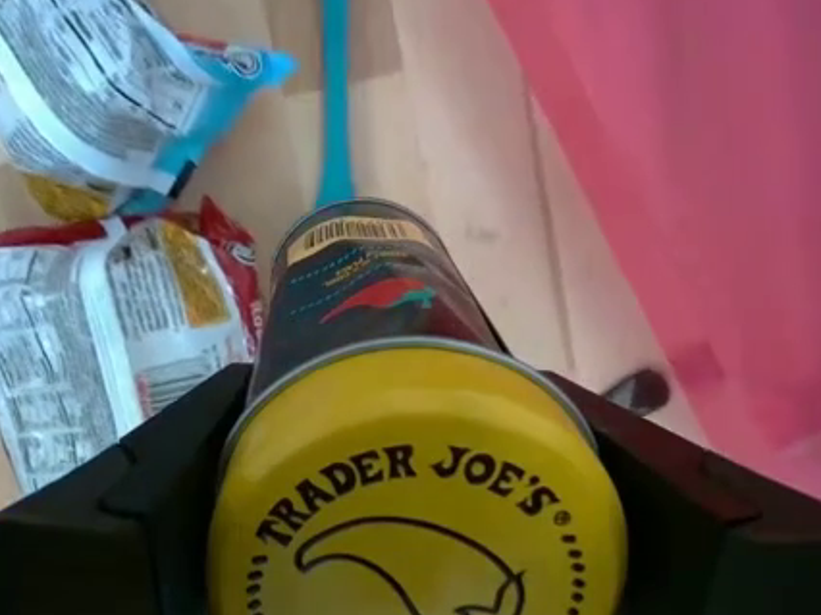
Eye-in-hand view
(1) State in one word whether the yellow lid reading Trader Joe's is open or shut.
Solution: Shut
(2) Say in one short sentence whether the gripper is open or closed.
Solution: The gripper is closed around a can.
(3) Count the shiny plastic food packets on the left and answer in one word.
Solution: Two
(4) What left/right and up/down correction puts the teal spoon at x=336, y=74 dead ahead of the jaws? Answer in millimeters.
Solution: 10 mm to the left; 49 mm up
